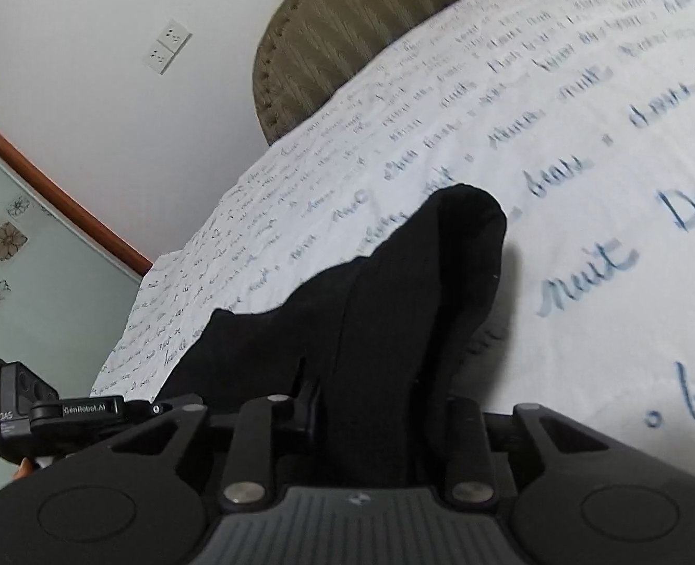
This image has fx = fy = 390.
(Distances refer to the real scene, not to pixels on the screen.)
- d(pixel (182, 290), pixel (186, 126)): 70 centimeters.
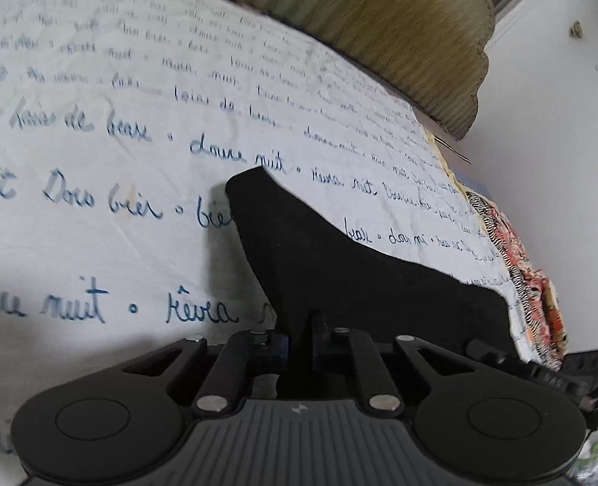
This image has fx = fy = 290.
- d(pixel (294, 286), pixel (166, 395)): 11 centimeters.
